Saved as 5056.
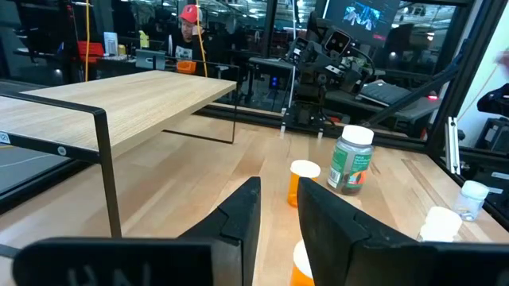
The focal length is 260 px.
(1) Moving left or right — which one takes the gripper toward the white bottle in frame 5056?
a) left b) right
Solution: b
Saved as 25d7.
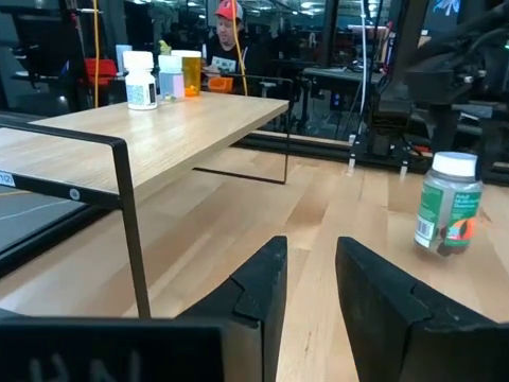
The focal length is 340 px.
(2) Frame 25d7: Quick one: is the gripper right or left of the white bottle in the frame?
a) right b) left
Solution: a
